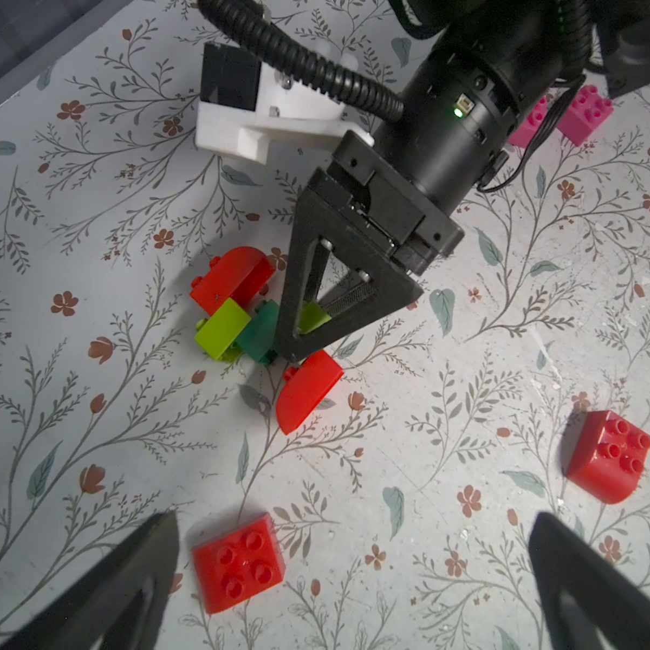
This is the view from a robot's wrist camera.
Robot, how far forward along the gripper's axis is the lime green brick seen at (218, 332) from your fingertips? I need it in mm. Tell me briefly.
Around 130mm forward.

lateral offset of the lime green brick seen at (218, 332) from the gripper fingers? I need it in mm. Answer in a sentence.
It comes to 77mm to the left.

